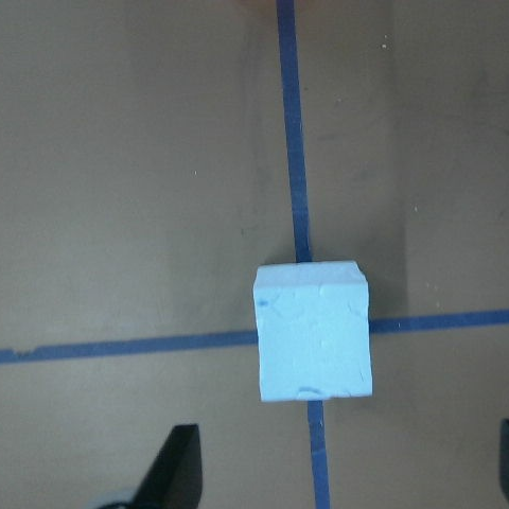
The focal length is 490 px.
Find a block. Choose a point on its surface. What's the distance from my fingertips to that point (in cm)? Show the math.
Where the fingertips would meet: pixel (347, 432), depth ≈ 16.0 cm
Block: pixel (310, 304), depth ≈ 25.2 cm
Forward = object depth − fingertip depth = 25.2 − 16.0 = 9.2 cm
Right of the fingertips ≈ -1.2 cm
Down from the fingertips ≈ -3.2 cm
Straight-line distance = √(forward² + right² + down²) = √(9.2² + (-1.2)² + (-3.2)²) = 9.8 cm
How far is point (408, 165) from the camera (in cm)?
29.7
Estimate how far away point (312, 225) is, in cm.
30.3
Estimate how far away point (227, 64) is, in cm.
28.3
